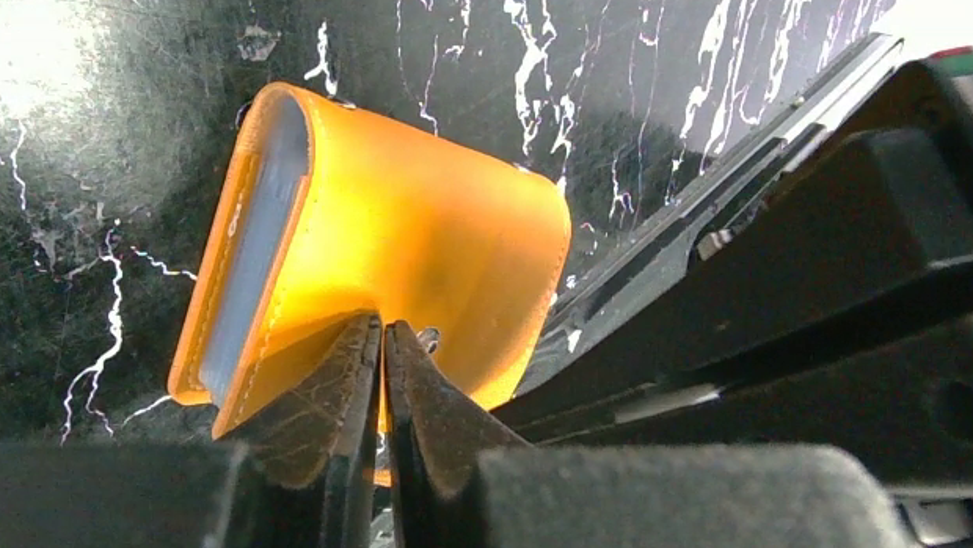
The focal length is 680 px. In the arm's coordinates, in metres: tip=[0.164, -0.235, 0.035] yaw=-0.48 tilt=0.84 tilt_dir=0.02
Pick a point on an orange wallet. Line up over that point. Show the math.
Orange wallet: at (378, 220)
Spot straight below the gripper: (296, 281)
Gap right in the picture ≈ 0.003 m
Gap up in the picture ≈ 0.025 m
Picture right, in the arm's axes = (cos(yaw), sin(yaw)) = (cos(-0.48), sin(-0.48)) = (0.887, -0.462)
Picture up, in the arm's axes = (-sin(yaw), cos(yaw)) = (0.462, 0.887)
Move = gap right × picture right + gap up × picture up = 0.003 × (0.887, -0.462) + 0.025 × (0.462, 0.887) = (0.014, 0.021) m
Target = tip + move = (0.164, -0.235) + (0.014, 0.021) = (0.178, -0.214) m
Distance to move = √(0.014² + 0.021²) = 0.025 m
Already lined up (within 0.02 m)? 0.025 ≥ 0.02, so no
